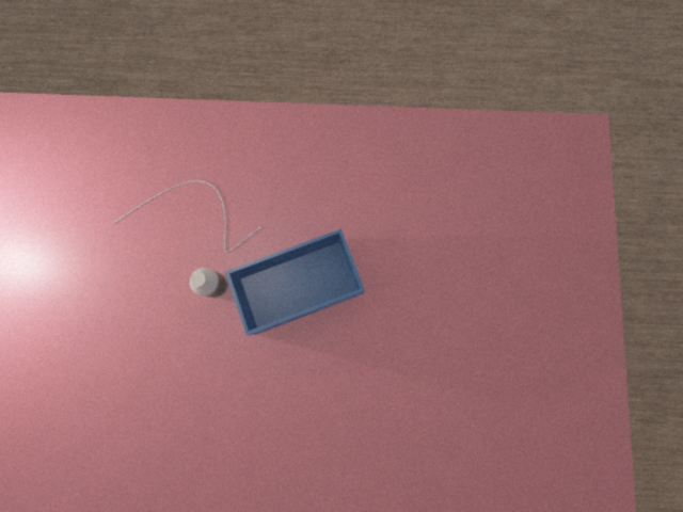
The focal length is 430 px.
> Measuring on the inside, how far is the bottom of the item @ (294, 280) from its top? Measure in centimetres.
10.3
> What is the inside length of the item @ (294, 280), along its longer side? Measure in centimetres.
23.9
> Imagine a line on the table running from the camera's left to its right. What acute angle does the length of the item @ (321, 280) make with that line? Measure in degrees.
21
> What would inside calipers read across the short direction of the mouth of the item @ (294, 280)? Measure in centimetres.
12.3
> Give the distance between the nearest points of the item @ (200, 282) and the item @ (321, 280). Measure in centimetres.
2.4
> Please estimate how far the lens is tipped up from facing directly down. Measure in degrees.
10
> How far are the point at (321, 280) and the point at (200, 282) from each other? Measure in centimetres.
26.4
